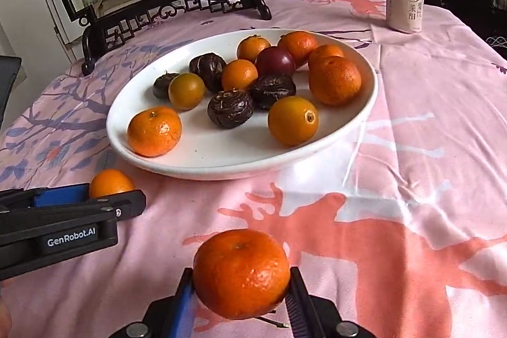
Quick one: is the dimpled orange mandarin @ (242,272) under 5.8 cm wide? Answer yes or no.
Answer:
yes
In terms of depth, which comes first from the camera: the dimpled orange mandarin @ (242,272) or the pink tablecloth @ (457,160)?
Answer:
the dimpled orange mandarin
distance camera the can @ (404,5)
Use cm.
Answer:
31.3 cm
